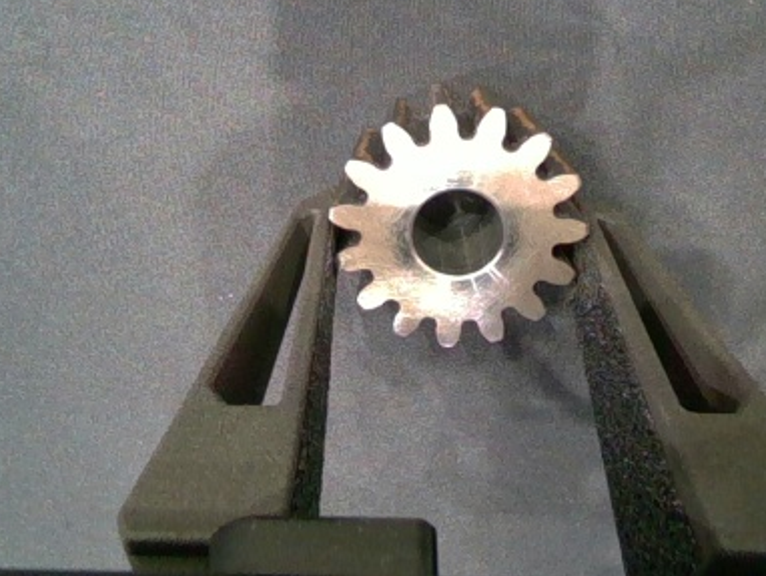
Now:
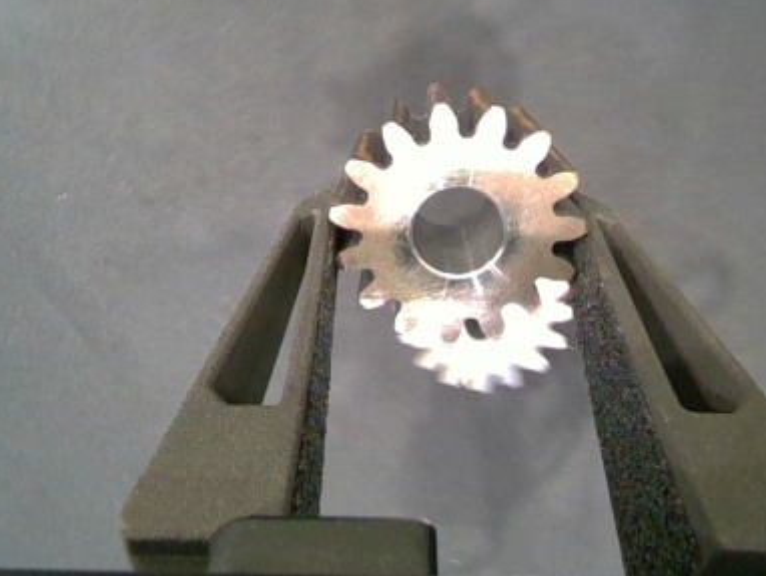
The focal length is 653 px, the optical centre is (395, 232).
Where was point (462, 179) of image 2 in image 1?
moved
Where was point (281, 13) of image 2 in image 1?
[644, 48]
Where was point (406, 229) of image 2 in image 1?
moved
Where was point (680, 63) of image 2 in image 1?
out of view
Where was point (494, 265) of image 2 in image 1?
moved
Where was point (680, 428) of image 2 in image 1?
on the gripper
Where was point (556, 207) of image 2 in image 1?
on the gripper
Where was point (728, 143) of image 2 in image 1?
out of view
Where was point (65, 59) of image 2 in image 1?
[258, 83]
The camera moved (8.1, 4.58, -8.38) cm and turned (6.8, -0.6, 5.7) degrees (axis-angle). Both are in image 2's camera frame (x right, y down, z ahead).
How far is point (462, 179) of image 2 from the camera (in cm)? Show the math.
In image 1: it moved, so can't triangulate
Depth by eye ≈ 10.5 cm
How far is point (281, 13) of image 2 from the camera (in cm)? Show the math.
In image 1: (644, 48)
Lens distortion: small
With the camera's turn undone = (644, 48) rotated by (-6.8, 0.6, -5.7) degrees = (630, 105)
Disparity in x = 630 − 281 = 349 px
Pixels from centre = 630 − 395 = 235 px
Depth = (focal length × move right − pixels from centre × move ahead) ÷ disparity = (653 × 8.1 − 235 × (-8.38)) ÷ 349 = (5289.3 − (-1969.3)) ÷ 349 = 7258.6 ÷ 349 = 20.8 cm
